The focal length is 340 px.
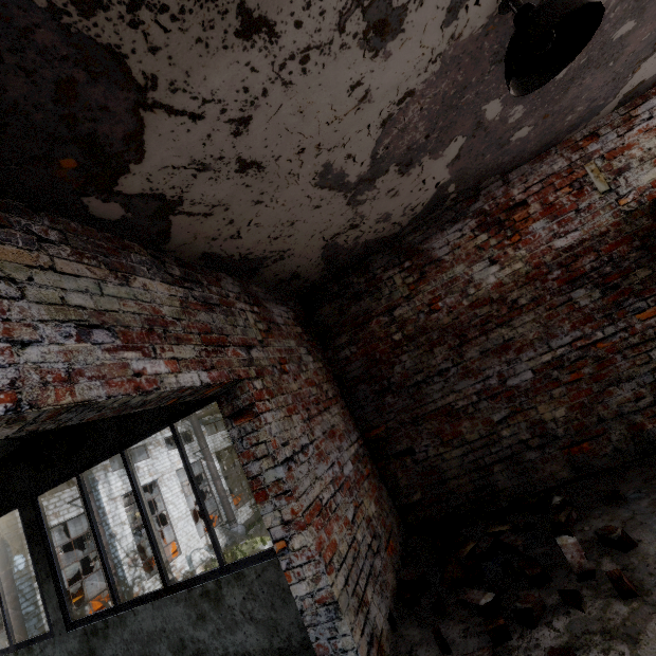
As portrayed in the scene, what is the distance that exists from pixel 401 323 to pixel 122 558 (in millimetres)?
23461

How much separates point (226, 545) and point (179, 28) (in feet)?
96.5

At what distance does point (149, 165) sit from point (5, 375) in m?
1.13

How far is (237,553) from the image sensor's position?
22465mm

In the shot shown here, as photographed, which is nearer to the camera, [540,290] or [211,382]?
[211,382]

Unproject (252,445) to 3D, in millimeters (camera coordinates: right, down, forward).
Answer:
(-548, 859, 2445)

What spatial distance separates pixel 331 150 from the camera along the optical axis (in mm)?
2190

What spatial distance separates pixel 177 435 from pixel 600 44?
4.68 meters

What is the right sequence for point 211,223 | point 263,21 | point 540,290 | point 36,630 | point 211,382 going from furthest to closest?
point 36,630, point 540,290, point 211,223, point 211,382, point 263,21

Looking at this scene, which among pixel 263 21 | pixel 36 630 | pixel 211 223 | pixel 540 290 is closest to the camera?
pixel 263 21

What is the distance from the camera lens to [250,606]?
2.94m

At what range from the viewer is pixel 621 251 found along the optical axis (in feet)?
11.3

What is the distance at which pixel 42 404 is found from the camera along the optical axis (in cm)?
125

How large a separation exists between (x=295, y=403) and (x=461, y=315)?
7.21 feet

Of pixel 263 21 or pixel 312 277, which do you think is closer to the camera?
pixel 263 21

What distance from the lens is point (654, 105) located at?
344 centimetres

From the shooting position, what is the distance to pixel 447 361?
3.93m

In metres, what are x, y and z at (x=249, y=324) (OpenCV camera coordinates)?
(-0.69, -0.03, 2.98)

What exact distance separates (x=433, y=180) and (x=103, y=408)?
313 cm

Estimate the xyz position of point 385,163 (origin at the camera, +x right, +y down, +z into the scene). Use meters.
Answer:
(0.44, -1.24, 2.59)

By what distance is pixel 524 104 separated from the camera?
2.69 m

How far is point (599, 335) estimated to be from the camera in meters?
3.47

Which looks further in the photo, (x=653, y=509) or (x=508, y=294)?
(x=508, y=294)
